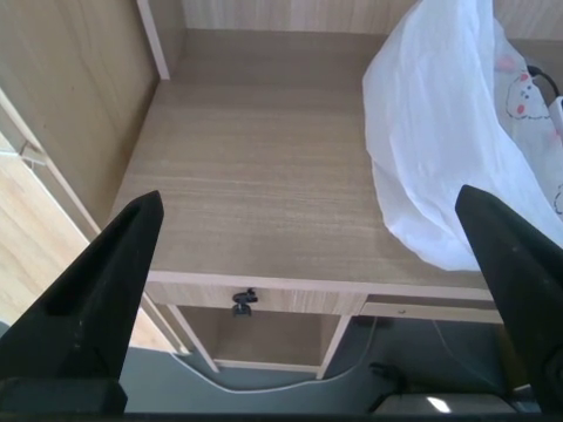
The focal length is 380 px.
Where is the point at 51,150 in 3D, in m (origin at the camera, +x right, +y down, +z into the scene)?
(-0.230, -0.060, 0.379)

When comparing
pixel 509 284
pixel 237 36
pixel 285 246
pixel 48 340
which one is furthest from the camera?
pixel 237 36

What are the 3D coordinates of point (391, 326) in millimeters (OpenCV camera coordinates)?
(309, 327, 1091)

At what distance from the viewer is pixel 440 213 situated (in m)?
0.38

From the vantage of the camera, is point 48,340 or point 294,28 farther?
point 294,28

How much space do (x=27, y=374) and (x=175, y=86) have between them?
1.839ft

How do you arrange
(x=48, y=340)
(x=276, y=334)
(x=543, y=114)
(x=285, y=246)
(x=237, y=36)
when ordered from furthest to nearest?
(x=276, y=334) > (x=237, y=36) > (x=543, y=114) > (x=285, y=246) > (x=48, y=340)

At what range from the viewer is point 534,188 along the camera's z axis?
1.038 ft

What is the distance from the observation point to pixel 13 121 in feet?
1.10

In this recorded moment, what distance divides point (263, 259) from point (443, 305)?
0.817 ft

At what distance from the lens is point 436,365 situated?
1026mm

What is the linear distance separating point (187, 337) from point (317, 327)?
31.7cm

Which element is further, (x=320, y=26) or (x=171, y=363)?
(x=171, y=363)

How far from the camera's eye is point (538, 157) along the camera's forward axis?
445mm

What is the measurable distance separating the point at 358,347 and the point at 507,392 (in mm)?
386

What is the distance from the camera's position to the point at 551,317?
0.09m

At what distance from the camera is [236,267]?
40.4 centimetres

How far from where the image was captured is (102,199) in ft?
1.58

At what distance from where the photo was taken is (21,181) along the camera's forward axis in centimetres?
38.3

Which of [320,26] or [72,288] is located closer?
[72,288]

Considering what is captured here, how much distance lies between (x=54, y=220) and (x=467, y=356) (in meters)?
1.04

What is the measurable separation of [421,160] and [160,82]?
407mm

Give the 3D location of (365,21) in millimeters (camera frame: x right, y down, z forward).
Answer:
(138, -313, 644)
